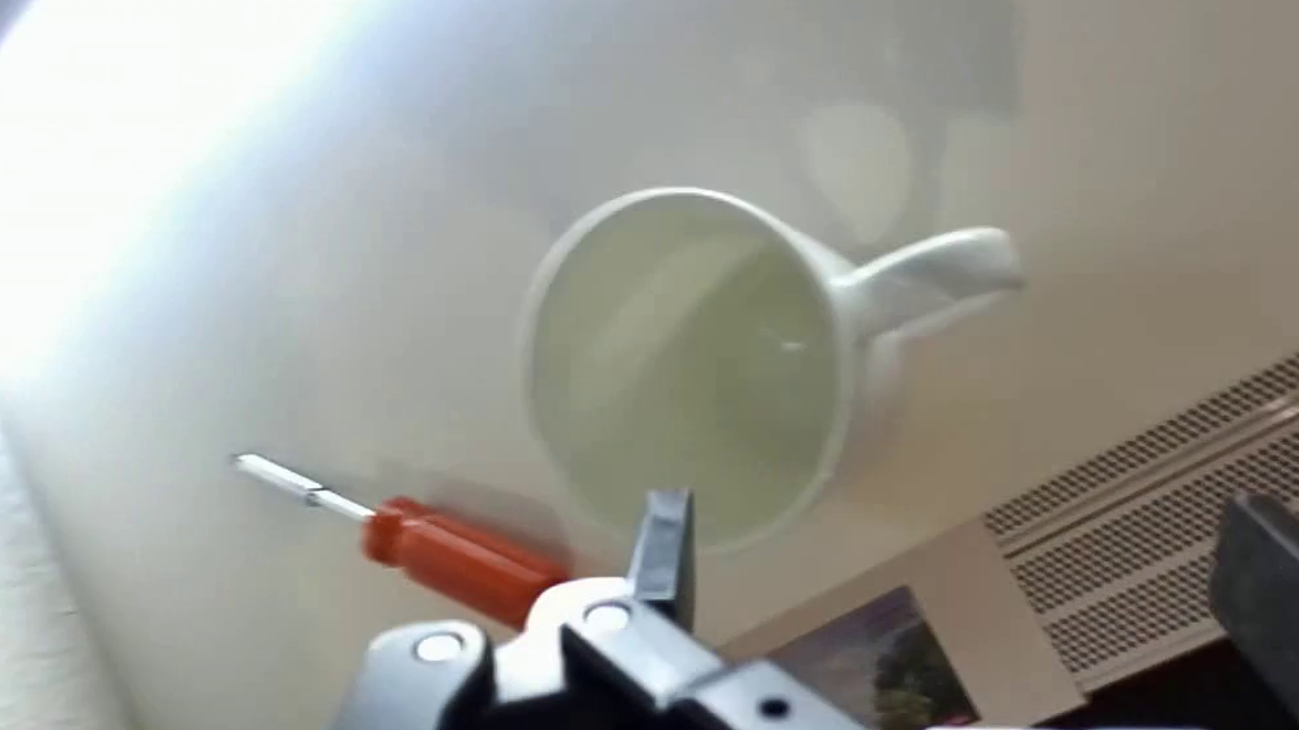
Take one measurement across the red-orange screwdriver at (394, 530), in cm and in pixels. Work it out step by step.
True size ≈ 2.7 cm
Edge pixels: (380, 562), (409, 499)
Size in pixels = √((409 - 380)² + (562 - 499)²) = 69 px
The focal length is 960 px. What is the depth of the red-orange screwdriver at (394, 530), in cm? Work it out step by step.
Distance from the camera = focal length · true size / size in pixels = 960 · 2.7 / 69 = 37.6 cm
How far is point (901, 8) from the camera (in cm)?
31.4
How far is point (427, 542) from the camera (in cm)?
36.5
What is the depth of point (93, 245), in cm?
47.4
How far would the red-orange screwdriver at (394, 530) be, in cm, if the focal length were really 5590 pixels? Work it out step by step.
Distance from the camera = focal length · true size / size in pixels = 5590 · 2.7 / 69 = 218.7 cm
